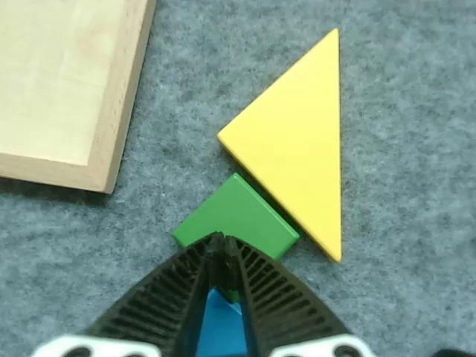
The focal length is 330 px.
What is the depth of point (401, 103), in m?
0.141
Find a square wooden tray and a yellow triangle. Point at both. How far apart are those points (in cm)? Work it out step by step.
Square wooden tray: pixel (71, 56), depth ≈ 14.9 cm
Yellow triangle: pixel (285, 137), depth ≈ 13.1 cm
Offset in the image plane ≈ 10.0 cm
Depth offset = 14.9 − 13.1 = 1.8 cm
Distance = √(offset in the image plane² + depth offset²) = √(10.0² + 1.8²) = 10.2 cm
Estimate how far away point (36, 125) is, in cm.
14.5
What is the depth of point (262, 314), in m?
0.085
